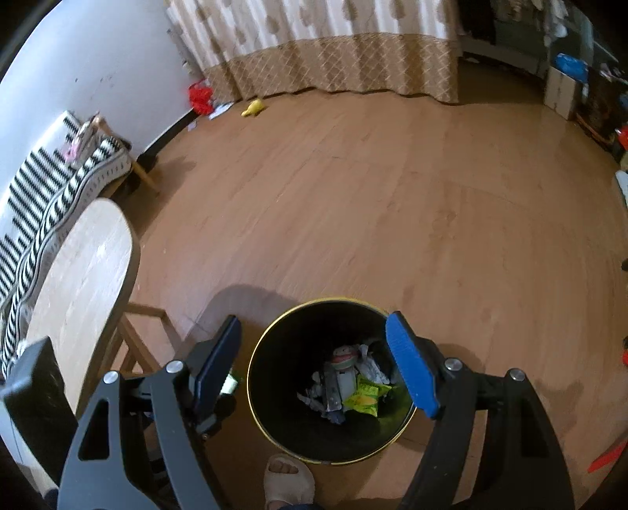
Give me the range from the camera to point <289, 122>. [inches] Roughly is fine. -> 48in
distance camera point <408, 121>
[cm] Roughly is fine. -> 99cm
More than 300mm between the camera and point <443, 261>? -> Yes
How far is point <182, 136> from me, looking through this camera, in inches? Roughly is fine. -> 65in
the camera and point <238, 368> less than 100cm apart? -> Yes
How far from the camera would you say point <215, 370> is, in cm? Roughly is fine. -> 8cm
